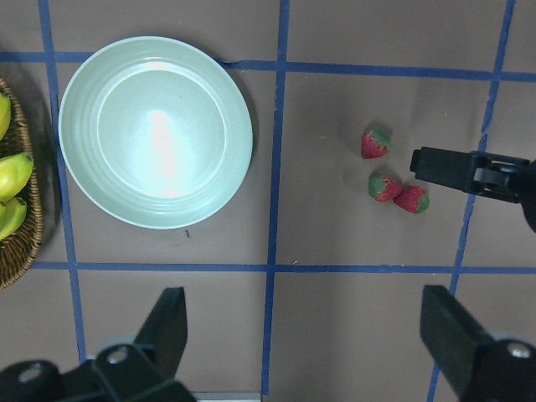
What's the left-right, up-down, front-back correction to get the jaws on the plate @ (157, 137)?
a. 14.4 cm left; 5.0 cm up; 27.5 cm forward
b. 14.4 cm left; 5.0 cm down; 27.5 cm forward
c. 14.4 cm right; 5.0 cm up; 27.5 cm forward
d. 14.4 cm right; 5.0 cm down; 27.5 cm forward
a
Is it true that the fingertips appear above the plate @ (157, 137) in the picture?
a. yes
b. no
b
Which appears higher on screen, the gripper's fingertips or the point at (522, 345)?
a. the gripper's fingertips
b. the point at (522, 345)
a
